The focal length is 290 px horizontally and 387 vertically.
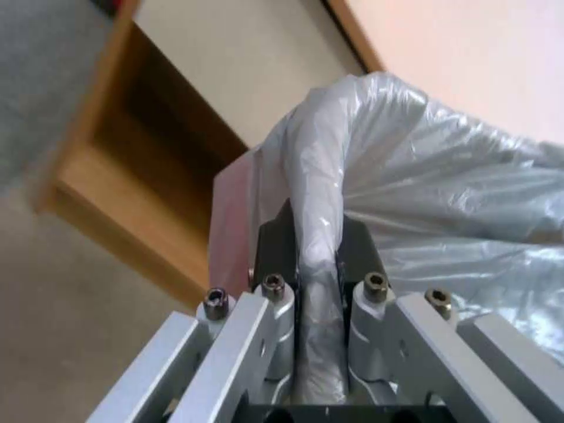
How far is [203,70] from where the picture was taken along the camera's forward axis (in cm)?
31.1

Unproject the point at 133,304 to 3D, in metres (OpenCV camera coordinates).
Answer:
(-0.236, 0.109, 0.450)

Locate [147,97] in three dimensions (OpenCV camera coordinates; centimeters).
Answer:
(-28.6, -18.1, 60.0)

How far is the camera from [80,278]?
410 mm

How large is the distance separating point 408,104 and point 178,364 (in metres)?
0.122

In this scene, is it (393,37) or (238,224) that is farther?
(393,37)

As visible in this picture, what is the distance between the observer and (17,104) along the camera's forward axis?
0.451m

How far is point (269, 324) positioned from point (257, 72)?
268mm

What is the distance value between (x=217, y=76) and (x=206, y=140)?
389mm

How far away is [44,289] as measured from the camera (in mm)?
372

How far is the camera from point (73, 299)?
0.393 meters

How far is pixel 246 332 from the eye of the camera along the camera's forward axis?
0.246 ft

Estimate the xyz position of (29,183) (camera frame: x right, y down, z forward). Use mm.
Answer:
(-371, -32, 414)

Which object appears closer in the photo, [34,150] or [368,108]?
[368,108]

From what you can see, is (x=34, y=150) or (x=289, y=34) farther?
(x=34, y=150)

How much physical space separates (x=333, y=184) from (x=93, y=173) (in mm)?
433

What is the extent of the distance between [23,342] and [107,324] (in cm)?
9.2

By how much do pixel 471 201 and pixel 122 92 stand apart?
0.532 m

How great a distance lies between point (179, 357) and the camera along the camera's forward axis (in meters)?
0.076

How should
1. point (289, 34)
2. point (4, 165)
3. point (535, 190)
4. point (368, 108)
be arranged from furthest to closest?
1. point (4, 165)
2. point (289, 34)
3. point (535, 190)
4. point (368, 108)

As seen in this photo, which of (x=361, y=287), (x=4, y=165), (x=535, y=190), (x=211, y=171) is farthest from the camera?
(x=211, y=171)

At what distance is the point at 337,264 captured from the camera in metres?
0.104

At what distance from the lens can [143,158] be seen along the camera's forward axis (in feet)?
1.674
